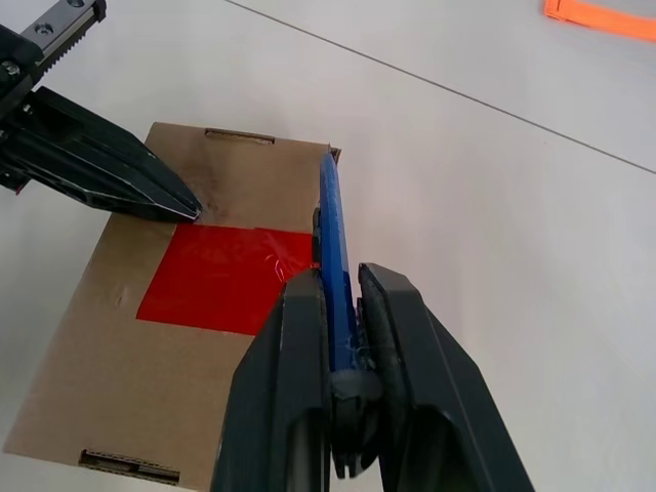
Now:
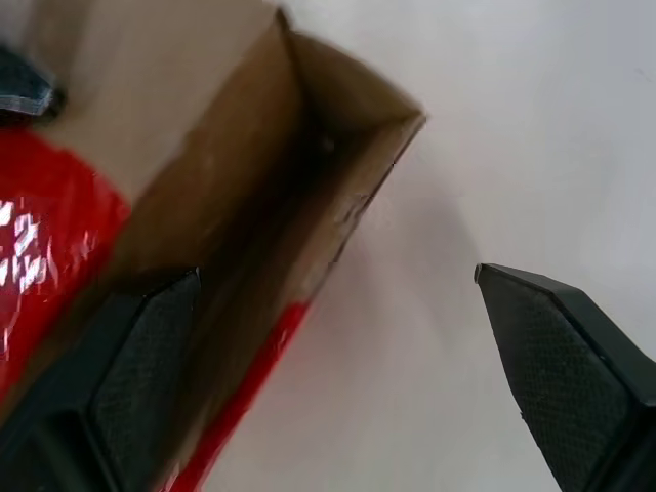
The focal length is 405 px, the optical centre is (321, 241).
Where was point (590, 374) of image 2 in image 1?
on the gripper
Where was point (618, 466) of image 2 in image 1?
on the gripper
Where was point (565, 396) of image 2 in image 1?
on the gripper
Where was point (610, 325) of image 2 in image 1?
on the gripper
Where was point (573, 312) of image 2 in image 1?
on the gripper
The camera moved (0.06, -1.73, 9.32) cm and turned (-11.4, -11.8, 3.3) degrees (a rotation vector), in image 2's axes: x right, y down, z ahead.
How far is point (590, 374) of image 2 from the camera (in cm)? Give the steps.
Match in image 1: it moves with the camera, so can't triangulate
Depth ~ 6.3 cm
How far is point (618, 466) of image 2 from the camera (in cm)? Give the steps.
Match in image 1: it moves with the camera, so can't triangulate
Depth ~ 5.9 cm
